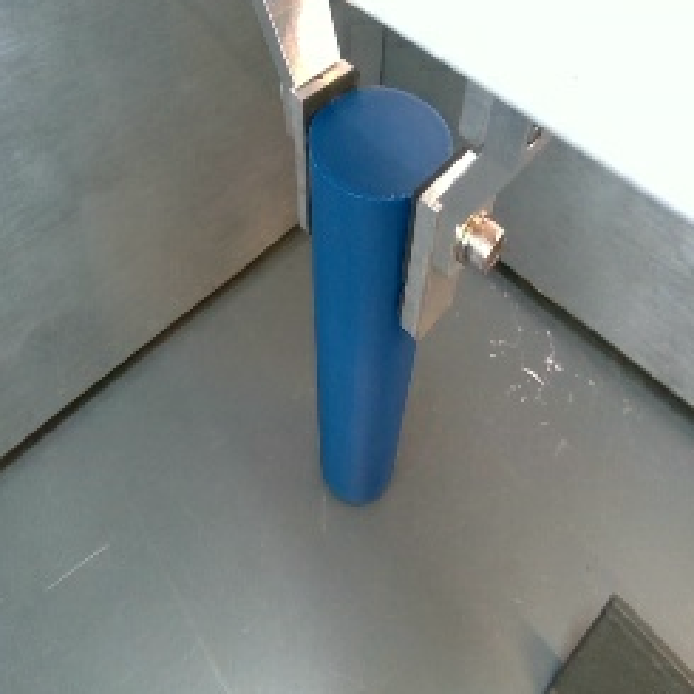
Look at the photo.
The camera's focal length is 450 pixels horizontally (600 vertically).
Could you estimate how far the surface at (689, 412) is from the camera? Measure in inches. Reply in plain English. The camera is separated from the surface at (689, 412) by 10.2 inches.
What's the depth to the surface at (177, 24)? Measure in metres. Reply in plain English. The surface at (177, 24) is at a depth of 0.279 metres.
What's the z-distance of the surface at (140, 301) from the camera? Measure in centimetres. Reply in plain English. Relative to the camera, the surface at (140, 301) sits at a depth of 27.2 centimetres.
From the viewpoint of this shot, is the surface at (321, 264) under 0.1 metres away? no
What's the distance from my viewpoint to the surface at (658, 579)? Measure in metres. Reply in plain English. The z-distance from the camera to the surface at (658, 579) is 0.214 metres.
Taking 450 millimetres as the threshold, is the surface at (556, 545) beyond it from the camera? no
